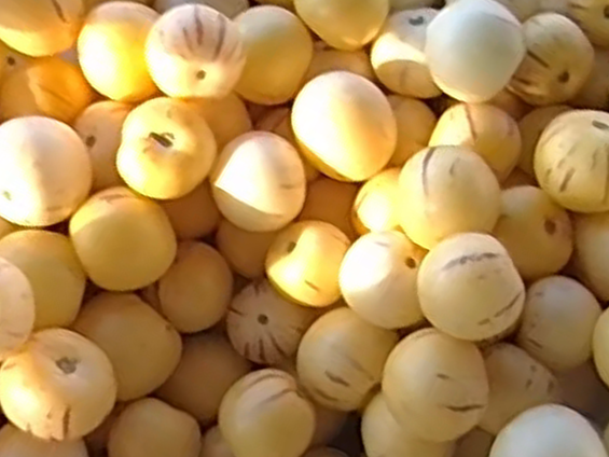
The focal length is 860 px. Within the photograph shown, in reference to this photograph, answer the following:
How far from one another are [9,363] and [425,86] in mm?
283

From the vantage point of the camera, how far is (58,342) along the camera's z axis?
1.492 ft

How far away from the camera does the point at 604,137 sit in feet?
1.467

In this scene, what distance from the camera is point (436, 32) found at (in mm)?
483

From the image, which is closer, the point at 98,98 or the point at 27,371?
the point at 27,371

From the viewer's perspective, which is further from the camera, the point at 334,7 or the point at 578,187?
the point at 334,7

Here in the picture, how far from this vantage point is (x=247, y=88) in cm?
51.7

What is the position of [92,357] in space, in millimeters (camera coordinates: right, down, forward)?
(-111, 68, 458)

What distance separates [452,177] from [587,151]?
74mm

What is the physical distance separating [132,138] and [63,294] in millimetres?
95

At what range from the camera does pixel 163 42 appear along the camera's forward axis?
471mm

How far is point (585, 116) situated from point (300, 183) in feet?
0.531

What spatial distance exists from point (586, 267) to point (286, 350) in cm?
18.2

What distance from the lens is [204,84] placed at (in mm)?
485

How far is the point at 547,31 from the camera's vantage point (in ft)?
1.628

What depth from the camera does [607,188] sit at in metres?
0.445

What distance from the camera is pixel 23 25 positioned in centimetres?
49.7

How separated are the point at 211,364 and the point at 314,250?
4.06 inches

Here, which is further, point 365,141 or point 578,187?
point 365,141

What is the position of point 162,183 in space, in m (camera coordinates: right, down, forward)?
(-0.077, -0.024, 0.475)

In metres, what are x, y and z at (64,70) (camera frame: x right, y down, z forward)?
(-0.141, -0.093, 0.516)
